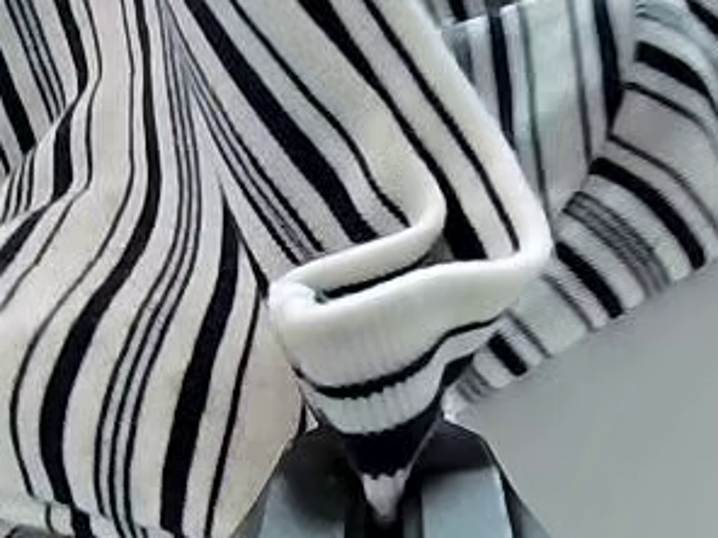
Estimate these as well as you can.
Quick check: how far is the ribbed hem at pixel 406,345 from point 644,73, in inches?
3.8 inches.
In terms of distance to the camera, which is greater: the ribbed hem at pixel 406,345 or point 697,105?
Point 697,105.
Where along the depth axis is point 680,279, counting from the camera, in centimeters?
14.2 centimeters.
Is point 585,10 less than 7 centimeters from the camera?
No.
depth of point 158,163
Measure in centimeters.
14.6 centimeters.
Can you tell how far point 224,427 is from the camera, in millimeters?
117 millimeters.
